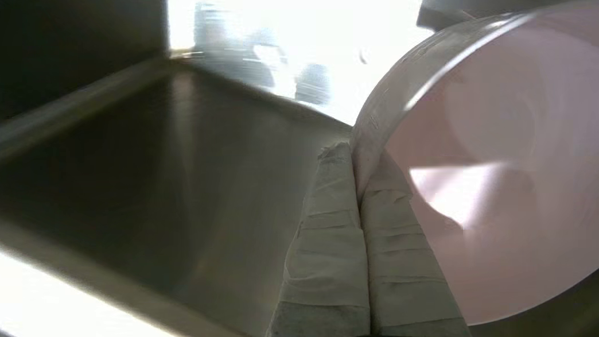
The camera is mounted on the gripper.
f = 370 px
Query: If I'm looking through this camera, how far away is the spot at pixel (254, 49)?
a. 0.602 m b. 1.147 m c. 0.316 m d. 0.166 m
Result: c
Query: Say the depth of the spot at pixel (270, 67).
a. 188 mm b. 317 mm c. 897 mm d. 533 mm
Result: b
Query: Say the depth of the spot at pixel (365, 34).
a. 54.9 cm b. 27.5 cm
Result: b
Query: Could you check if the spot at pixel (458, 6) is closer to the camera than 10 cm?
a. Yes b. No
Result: b
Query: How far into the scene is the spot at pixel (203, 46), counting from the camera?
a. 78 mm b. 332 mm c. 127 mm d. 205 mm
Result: b
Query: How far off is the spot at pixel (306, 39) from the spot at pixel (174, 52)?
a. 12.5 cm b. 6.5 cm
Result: a
